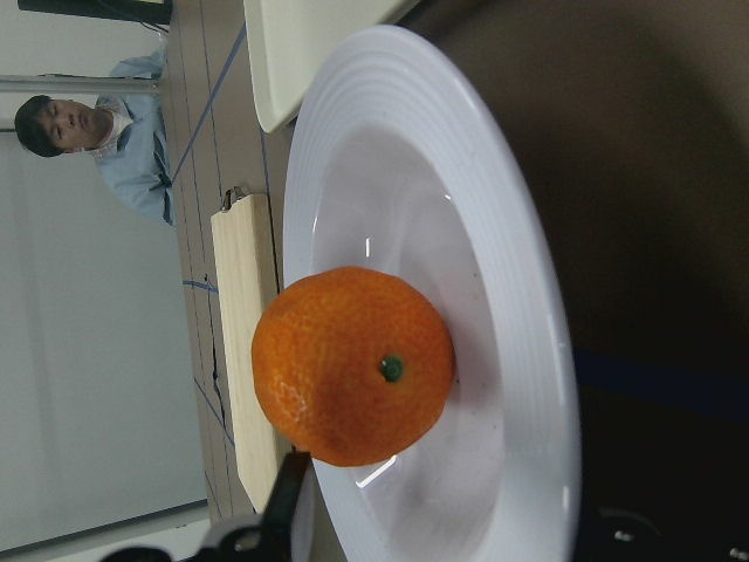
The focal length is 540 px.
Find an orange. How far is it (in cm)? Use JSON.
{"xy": [355, 362], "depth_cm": 16.6}
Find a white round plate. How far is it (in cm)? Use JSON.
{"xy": [406, 186], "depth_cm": 20.3}
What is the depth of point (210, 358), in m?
0.937
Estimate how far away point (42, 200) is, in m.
2.046
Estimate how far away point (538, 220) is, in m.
0.108
